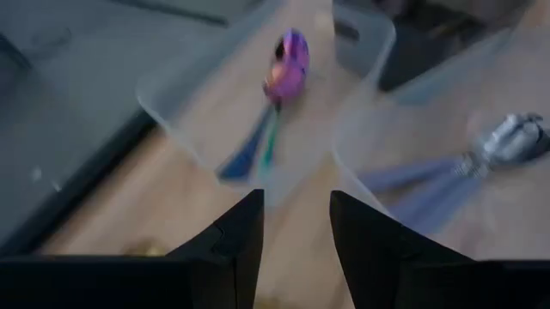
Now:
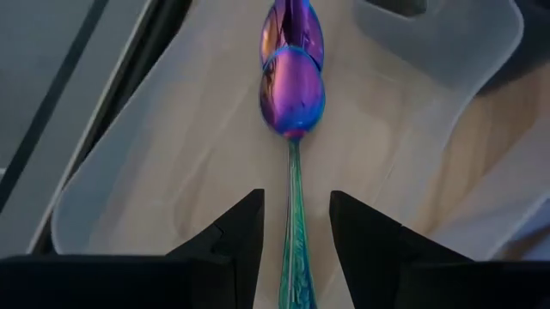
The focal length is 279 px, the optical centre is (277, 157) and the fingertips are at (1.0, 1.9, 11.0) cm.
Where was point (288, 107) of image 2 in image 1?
[277, 85]
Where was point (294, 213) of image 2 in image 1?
[268, 135]
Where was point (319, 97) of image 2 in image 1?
[298, 83]
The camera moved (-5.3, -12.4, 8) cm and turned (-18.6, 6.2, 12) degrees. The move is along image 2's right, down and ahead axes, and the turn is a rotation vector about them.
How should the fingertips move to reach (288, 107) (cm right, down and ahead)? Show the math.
Same point in image 1: (277, 85)
Lens distortion: small
Without the rotation = (277, 85) rotated by (18.6, -6.2, -12) degrees = (216, -20)
Parallax in y = -20 - 107 = -127 px
Pixels from centre = -20 - 157 = -177 px
Depth = (focal length × move down - pixels from centre × move ahead) / parallax = (279 × (-12.4) - (-177) × 8) / (-127) = (-3459.6 - (-1416)) / (-127) = -2043.6 / (-127) = 16.1 cm
Right of the camera = (x - centre x) × depth / focal length = (288 - 277) × 16.1 / 279 = 0.6 cm
Down from the camera = (y - centre y) × depth / focal length = (107 - 157) × 16.1 / 279 = -2.9 cm
From the fingertips = (right, down, depth) - fingertips = (0.6, -2.9, 16.1) - (1.0, 1.9, 11.0) = (-0.4, -4.8, 5.1) cm
Is that point where the fingertips would close? no
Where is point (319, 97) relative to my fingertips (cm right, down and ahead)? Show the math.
Same point in image 1: (298, 83)
Lens distortion: small
Without the rotation = (298, 83) rotated by (18.6, -6.2, -12) degrees = (240, -27)
Parallax in y = -27 - 97 = -124 px
Pixels from centre = -27 - 157 = -184 px
Depth = (focal length × move down - pixels from centre × move ahead) / parallax = (279 × (-12.4) - (-184) × 8) / (-124) = (-3459.6 - (-1472)) / (-124) = -1987.6 / (-124) = 16.0 cm
Right of the camera = (x - centre x) × depth / focal length = (319 - 277) × 16.0 / 279 = 2.4 cm
Down from the camera = (y - centre y) × depth / focal length = (97 - 157) × 16.0 / 279 = -3.4 cm
From the fingertips = (right, down, depth) - fingertips = (2.4, -3.4, 16.0) - (1.0, 1.9, 11.0) = (1.4, -5.3, 5.0) cm
Is that point where the fingertips would close? no
